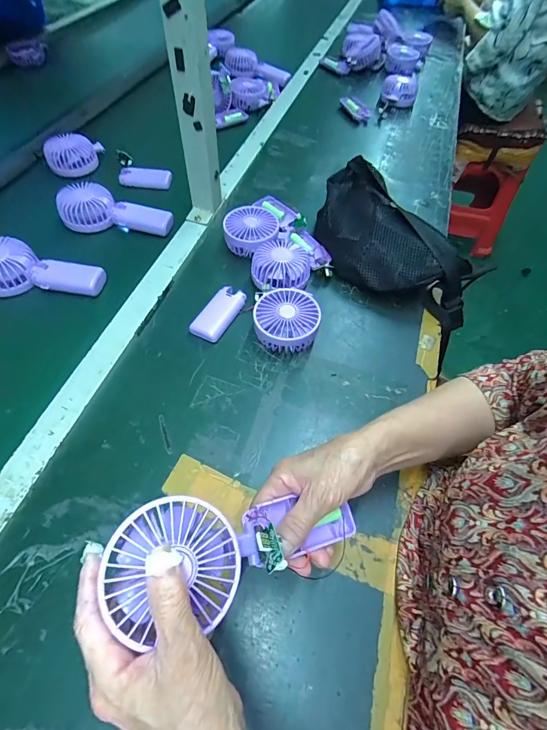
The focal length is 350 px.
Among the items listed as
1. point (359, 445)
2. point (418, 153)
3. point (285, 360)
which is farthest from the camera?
point (418, 153)

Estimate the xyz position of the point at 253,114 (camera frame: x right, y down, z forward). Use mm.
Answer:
(-49, -619, 864)

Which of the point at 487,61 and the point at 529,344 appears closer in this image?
the point at 487,61

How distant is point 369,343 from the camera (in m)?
0.485

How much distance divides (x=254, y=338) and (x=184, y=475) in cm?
19.9

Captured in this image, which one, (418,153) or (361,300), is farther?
(418,153)

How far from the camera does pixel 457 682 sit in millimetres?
216

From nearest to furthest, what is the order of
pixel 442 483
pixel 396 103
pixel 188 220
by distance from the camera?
pixel 442 483 < pixel 188 220 < pixel 396 103

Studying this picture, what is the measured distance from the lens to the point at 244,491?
0.373 meters

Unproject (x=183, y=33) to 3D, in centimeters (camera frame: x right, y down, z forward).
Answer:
(-10.7, -39.5, 41.7)

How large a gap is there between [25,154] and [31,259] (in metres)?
0.358

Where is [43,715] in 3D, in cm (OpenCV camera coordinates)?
(-18.3, 27.9, 27.8)

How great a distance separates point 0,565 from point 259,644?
253mm

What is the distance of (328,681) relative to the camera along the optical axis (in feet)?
0.967

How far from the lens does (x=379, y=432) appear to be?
0.298 meters

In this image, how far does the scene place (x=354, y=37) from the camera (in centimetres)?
101.3

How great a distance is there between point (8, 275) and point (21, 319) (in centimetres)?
7.5

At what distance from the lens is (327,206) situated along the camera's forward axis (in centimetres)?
59.5

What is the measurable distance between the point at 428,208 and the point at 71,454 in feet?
2.325

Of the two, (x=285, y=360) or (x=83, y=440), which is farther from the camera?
(x=285, y=360)

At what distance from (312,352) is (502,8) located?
141.5 cm

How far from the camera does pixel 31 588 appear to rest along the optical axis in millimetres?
322

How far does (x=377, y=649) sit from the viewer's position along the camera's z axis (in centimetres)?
30.5
